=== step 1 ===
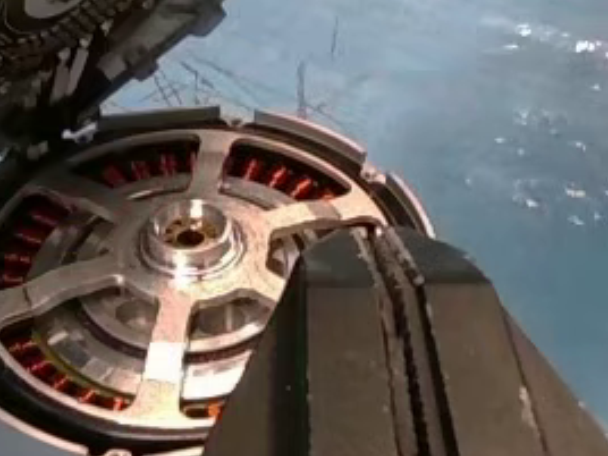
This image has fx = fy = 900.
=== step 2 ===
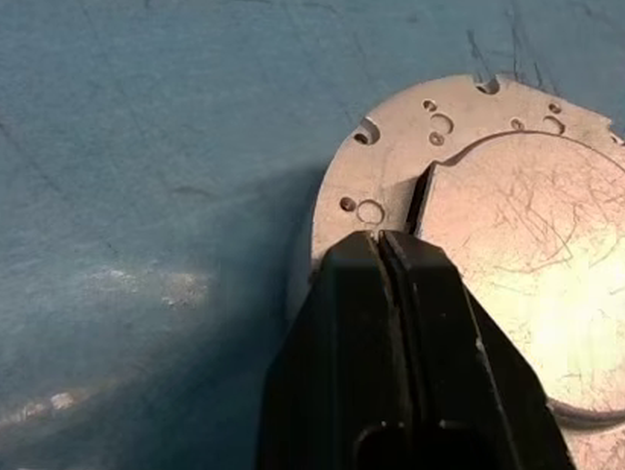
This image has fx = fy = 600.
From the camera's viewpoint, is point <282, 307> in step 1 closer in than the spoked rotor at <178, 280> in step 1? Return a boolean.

true

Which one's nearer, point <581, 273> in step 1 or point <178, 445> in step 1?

point <178, 445> in step 1

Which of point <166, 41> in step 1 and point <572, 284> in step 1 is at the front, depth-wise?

point <166, 41> in step 1

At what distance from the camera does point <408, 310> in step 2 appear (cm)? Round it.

~7cm

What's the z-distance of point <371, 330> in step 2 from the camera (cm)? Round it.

~7cm

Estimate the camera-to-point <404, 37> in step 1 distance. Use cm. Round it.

~30cm

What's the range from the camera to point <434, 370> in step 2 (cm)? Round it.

~7cm

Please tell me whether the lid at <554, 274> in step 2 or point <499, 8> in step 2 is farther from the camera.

point <499, 8> in step 2

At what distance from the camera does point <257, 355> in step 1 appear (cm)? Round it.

~8cm

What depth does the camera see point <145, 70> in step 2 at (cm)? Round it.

~14cm

